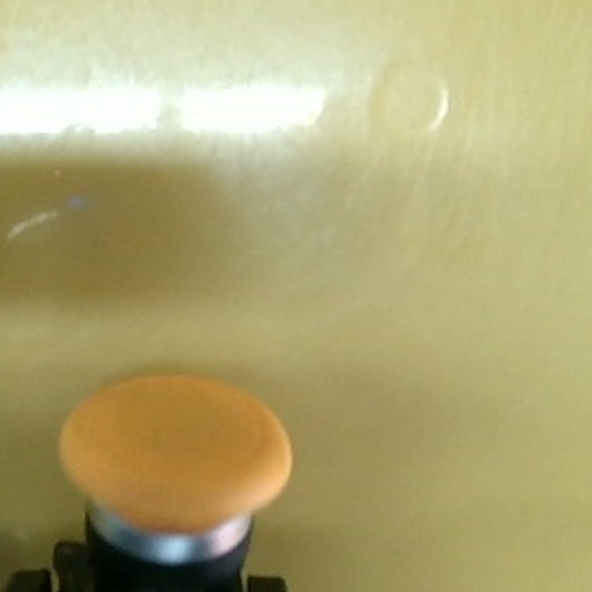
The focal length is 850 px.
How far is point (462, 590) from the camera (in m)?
0.19
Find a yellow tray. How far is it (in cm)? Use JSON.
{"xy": [455, 127], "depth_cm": 17.3}
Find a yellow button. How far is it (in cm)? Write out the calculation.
Pixel: (181, 453)
Endpoints: (62, 453), (290, 453)
Span in pixels = 290 − 62 = 228 px
Real span ≈ 3.7 cm
Distance from the camera = focal length × real span / span in pixels = 850 × 3.7 / 228 = 13.8 cm
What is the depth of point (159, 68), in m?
0.16
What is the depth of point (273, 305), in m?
0.17
